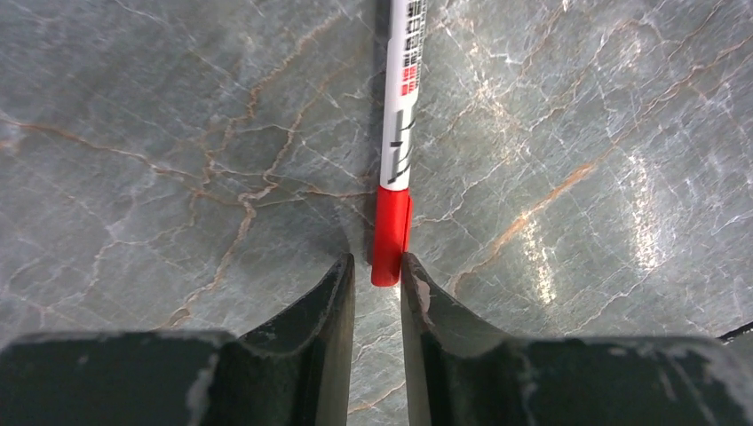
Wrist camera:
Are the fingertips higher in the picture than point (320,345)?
yes
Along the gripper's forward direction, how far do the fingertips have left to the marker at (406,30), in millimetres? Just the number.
36
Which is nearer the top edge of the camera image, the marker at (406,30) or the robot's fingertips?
the marker at (406,30)
